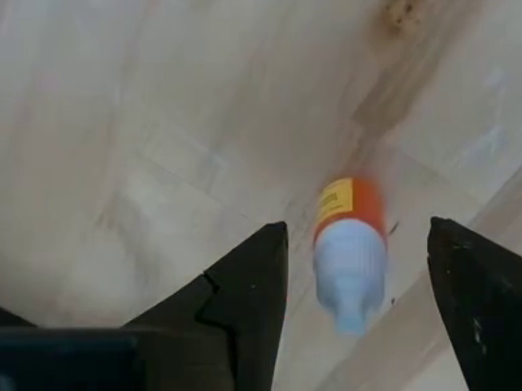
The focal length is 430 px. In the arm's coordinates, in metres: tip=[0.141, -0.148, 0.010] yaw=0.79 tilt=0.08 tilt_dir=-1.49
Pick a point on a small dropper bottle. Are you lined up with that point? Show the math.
Small dropper bottle: pixel (350, 250)
Going straight down, the gripper lands at: (354, 230)
Gap right in the picture: about -0.001 m
Gap up in the picture: about 0.000 m
Picture right, in the arm's axes = (cos(yaw), sin(yaw)) = (cos(0.79), sin(0.79)) = (0.704, 0.710)
Picture up, in the arm's axes = (-sin(yaw), cos(yaw)) = (-0.710, 0.704)
Move = gap right * picture right + gap up * picture up = -0.001 * (0.704, 0.710) + 0.000 * (-0.710, 0.704) = (-0.001, -0.001) m
Target = tip + move = (0.141, -0.148) + (-0.001, -0.001) = (0.140, -0.149) m
Distance to move = sqrt((-0.001)^2 + (-0.001)^2) = 0.001 m
Lined up (within 0.02 m)? 0.001 < 0.02, so yes
